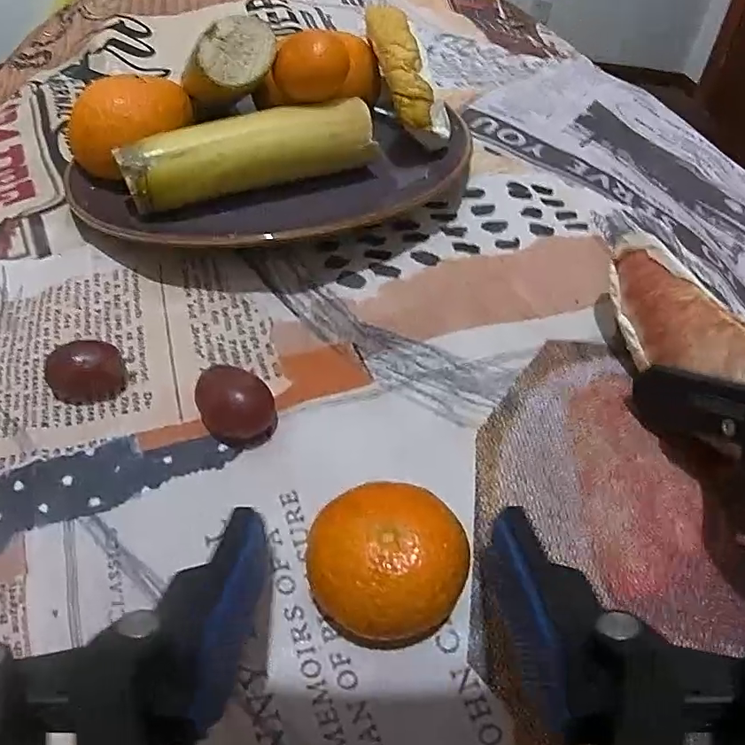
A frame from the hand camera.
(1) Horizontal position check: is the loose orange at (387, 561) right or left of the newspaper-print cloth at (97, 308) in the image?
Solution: right
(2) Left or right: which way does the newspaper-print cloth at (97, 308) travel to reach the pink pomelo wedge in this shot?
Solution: right
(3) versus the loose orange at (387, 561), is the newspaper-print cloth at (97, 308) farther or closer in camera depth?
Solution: farther
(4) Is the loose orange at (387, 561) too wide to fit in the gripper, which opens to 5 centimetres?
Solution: no
